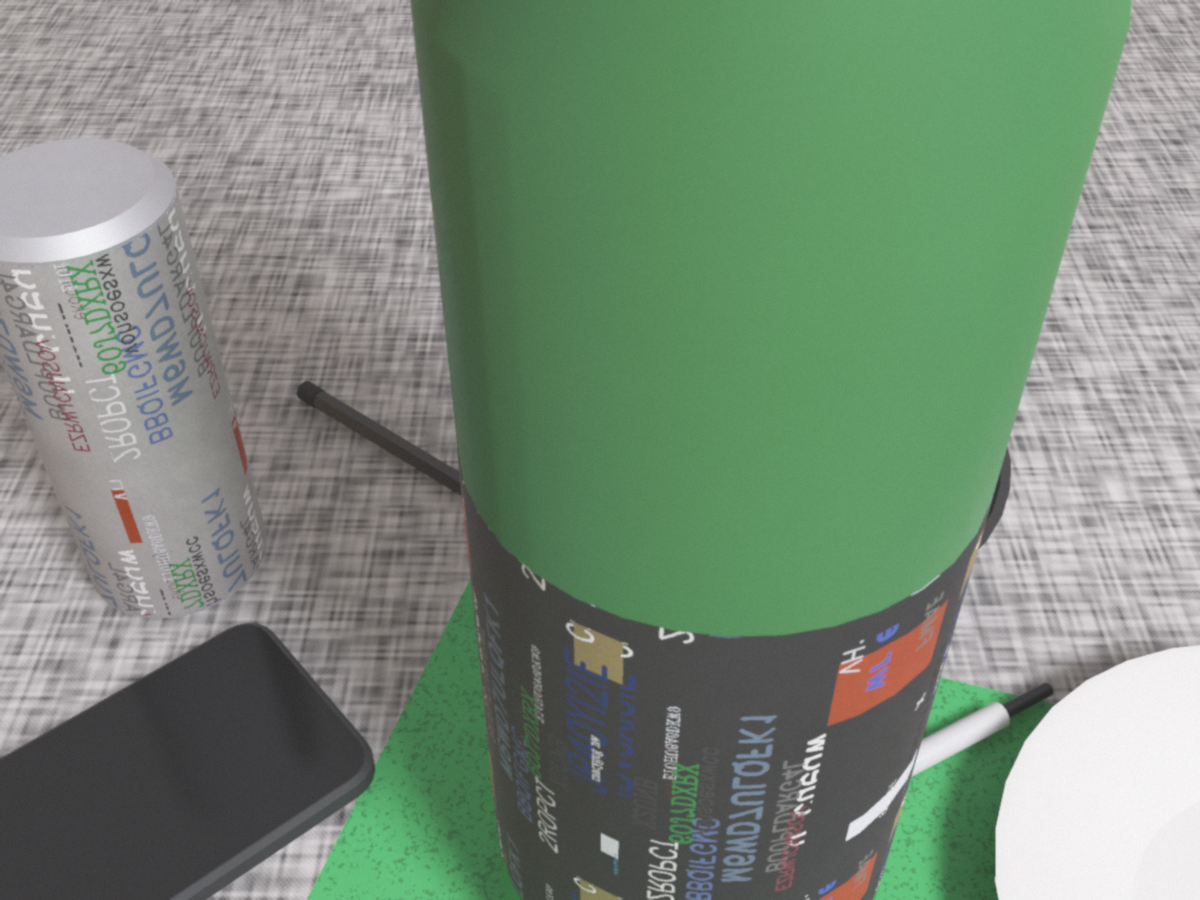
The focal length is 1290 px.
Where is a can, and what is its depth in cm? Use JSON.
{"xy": [124, 376], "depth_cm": 32.0}
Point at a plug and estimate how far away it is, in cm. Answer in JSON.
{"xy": [975, 727], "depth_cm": 34.7}
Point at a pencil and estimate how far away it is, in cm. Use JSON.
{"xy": [380, 435], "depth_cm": 43.4}
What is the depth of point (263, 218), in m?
0.542
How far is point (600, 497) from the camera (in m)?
0.170
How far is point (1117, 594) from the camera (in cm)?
39.1
